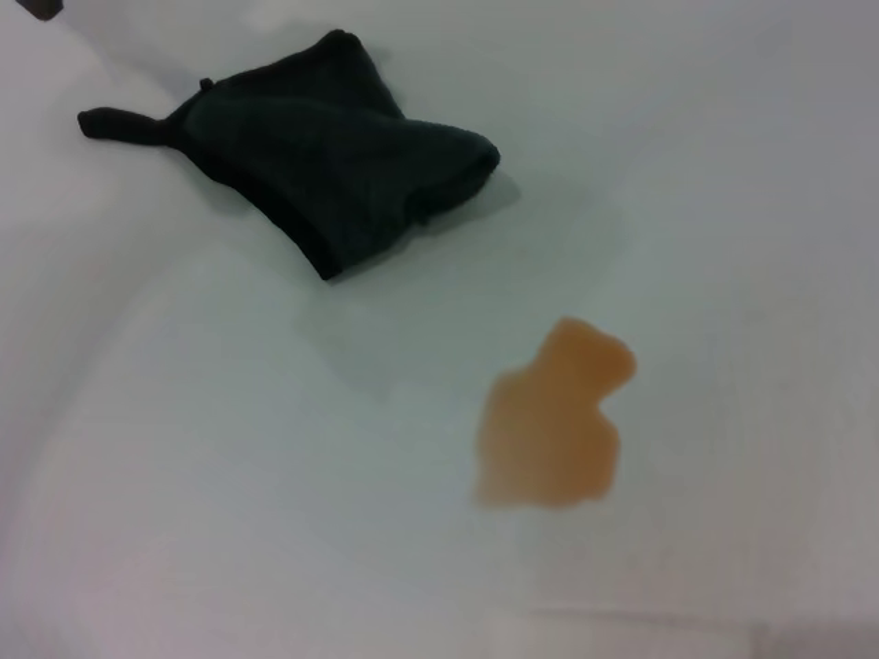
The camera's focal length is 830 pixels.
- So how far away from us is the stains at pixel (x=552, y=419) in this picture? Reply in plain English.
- Maybe 0.287 meters.
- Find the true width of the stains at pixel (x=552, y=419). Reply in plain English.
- 0.046 meters or so.
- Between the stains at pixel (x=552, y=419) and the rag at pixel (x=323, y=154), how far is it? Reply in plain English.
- My estimate is 0.134 meters.
